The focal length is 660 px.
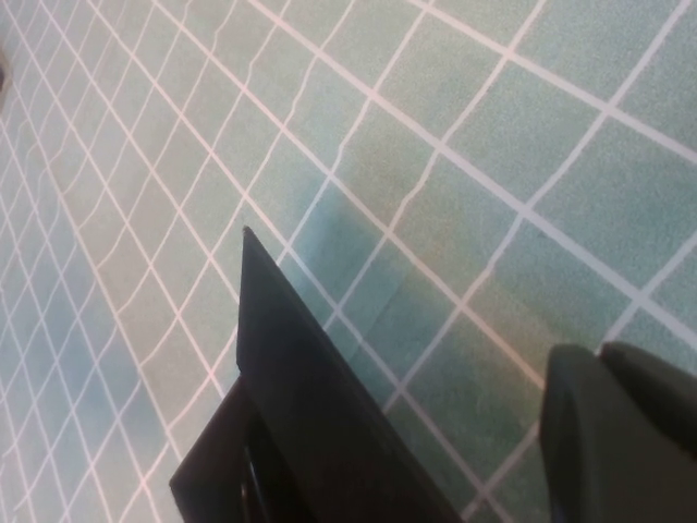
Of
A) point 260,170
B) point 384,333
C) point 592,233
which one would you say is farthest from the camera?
point 260,170

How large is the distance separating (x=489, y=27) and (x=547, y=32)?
2.6 cm

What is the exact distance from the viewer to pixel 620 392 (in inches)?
3.84

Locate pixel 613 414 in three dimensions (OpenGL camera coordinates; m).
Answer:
(0.037, -0.019, -0.091)

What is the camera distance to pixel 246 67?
37.6 cm

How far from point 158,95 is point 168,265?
125 millimetres

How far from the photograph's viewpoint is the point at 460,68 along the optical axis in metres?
0.267

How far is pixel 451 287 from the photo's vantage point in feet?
0.819

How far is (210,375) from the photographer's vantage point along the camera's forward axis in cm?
34.5

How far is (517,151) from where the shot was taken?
241mm

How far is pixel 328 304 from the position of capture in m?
0.293

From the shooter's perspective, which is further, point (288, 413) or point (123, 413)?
point (123, 413)

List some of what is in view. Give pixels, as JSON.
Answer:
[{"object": "lid", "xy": [317, 414]}]

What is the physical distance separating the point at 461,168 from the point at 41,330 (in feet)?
1.228

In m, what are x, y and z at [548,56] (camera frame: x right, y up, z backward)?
(0.073, 0.079, -0.240)

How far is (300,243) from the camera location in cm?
31.4

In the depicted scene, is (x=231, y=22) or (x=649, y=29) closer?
(x=649, y=29)

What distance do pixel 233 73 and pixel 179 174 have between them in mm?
70
